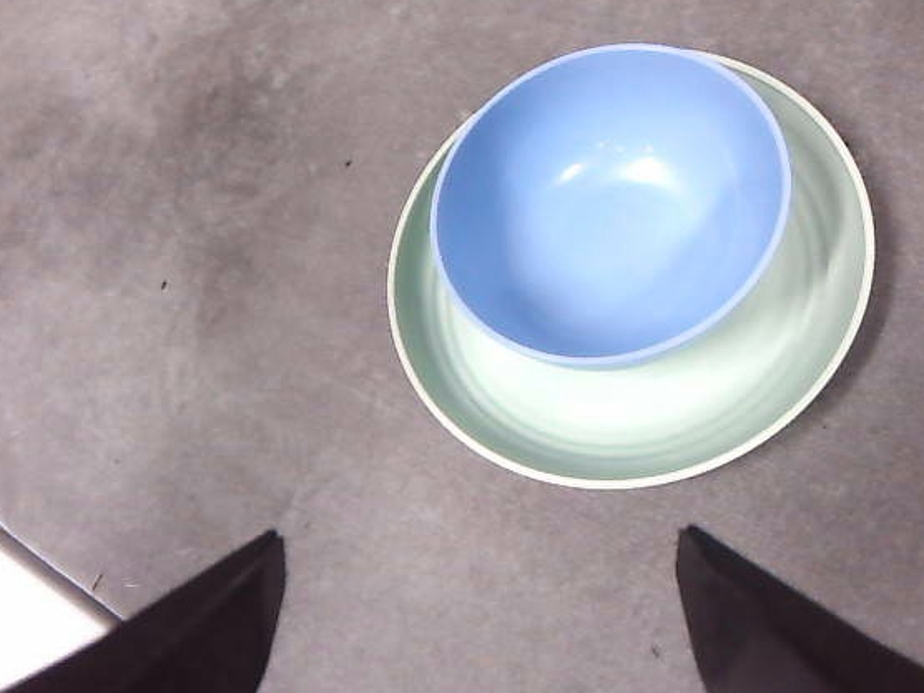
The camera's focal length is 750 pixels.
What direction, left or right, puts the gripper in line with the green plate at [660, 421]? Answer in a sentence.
Aligning the TCP with the green plate at [660, 421] requires a shift to the right.

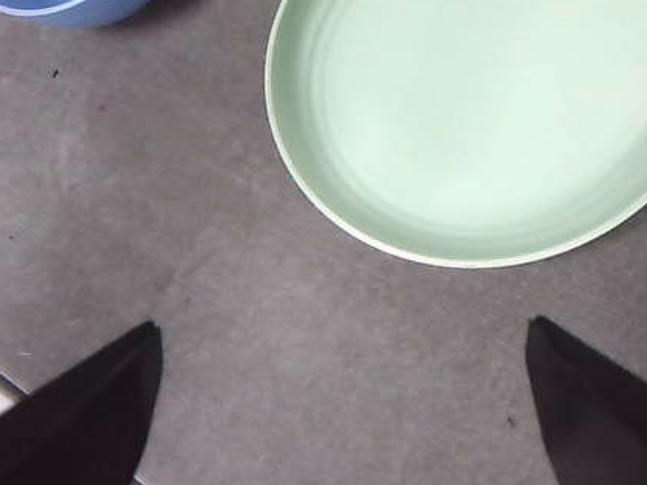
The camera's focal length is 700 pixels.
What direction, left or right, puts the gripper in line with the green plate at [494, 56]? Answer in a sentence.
Aligning the TCP with the green plate at [494, 56] requires a shift to the right.

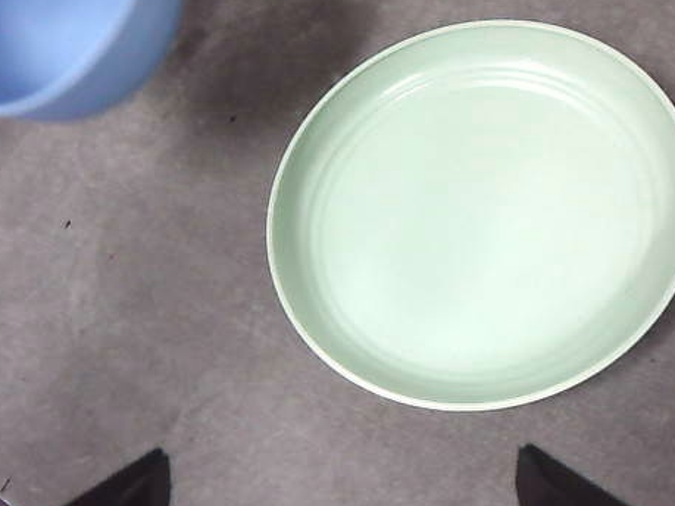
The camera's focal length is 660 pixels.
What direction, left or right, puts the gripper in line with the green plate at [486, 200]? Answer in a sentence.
Aligning the TCP with the green plate at [486, 200] requires a shift to the right.

